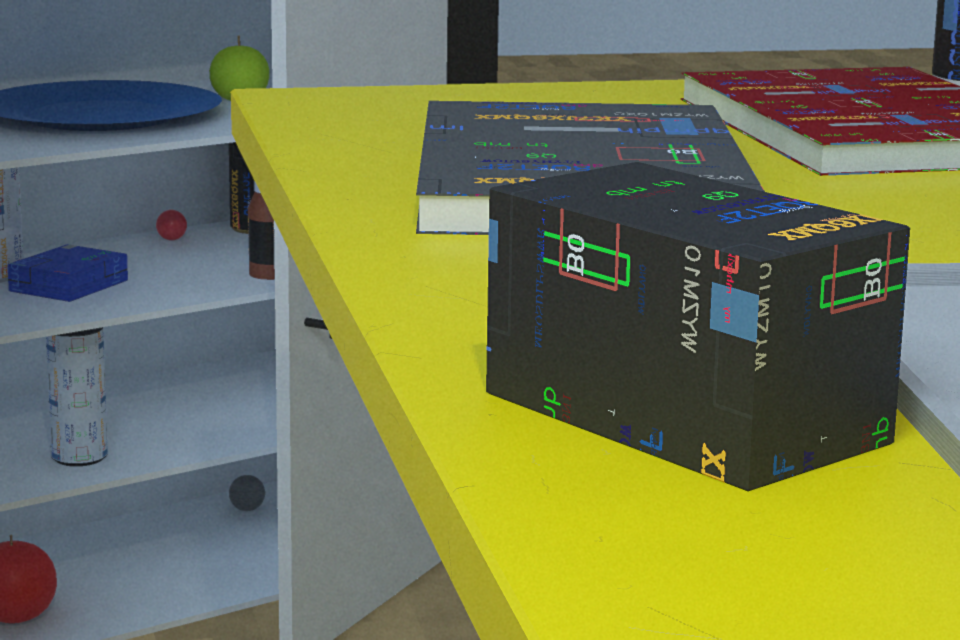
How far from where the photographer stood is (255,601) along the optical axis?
6.748ft

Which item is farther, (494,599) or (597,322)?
(597,322)

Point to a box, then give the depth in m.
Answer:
(697, 319), 0.628 m

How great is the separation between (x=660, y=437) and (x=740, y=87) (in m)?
0.593

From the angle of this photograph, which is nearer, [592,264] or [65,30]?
[592,264]

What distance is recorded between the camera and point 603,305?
659 mm

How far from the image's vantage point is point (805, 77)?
4.089ft

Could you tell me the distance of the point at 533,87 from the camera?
1296 millimetres

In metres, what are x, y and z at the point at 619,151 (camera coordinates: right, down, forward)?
(0.068, -0.082, 1.017)

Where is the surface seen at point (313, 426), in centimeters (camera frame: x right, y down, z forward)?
(-15.1, 9.7, 188.9)

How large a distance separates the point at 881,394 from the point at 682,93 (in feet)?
2.123

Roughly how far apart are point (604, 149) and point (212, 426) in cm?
112.4

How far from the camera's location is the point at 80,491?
1.912 metres

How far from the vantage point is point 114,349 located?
221.2cm

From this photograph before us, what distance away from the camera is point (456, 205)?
3.037ft

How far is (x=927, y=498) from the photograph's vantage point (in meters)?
0.622

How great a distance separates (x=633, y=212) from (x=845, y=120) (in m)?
0.485

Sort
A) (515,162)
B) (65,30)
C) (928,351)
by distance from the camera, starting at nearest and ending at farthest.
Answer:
(928,351)
(515,162)
(65,30)
